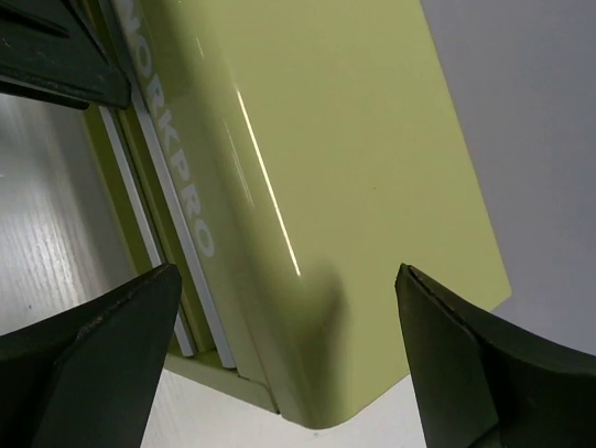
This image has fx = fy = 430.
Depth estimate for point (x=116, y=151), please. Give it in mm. 267 mm
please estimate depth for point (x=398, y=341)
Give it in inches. 7.2 in
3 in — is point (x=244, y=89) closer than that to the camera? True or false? false
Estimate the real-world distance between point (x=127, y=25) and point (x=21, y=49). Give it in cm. 4.7 cm
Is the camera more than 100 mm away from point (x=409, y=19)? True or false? true
